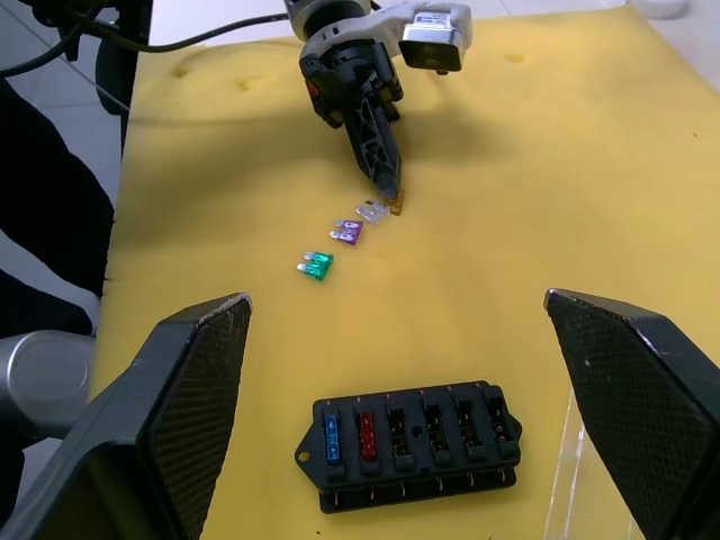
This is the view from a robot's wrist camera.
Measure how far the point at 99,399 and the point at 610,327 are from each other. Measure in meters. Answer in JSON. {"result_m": 0.084}
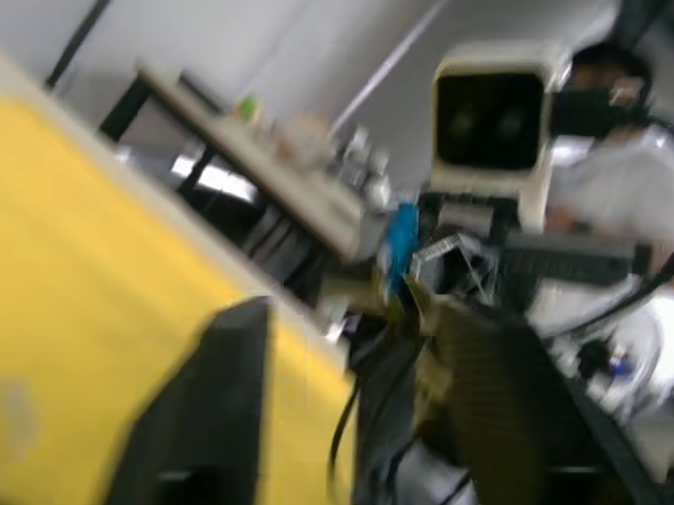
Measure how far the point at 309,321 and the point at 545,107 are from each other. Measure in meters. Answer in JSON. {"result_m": 0.532}
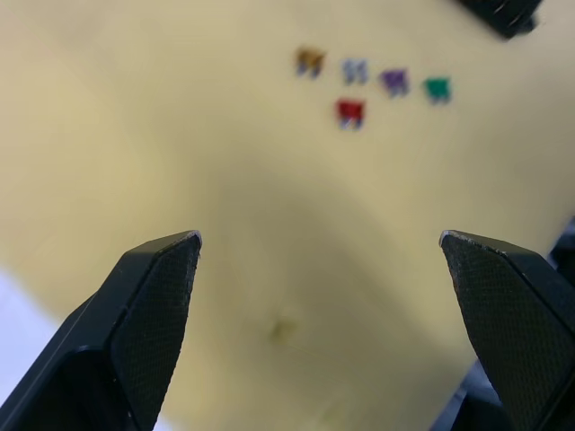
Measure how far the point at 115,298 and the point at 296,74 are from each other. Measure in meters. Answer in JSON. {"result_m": 0.221}
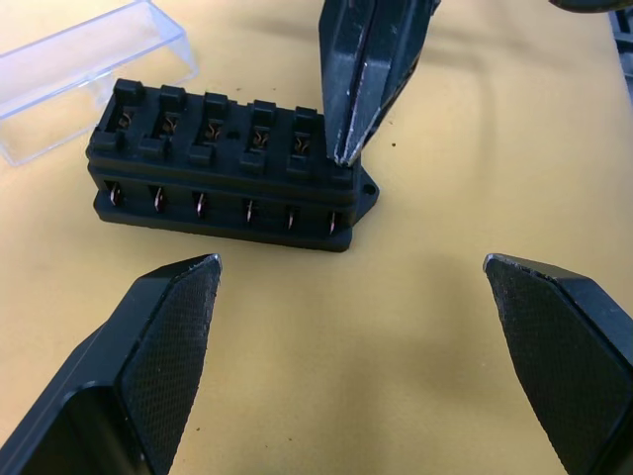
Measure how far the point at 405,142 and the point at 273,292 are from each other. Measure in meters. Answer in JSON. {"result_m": 0.084}
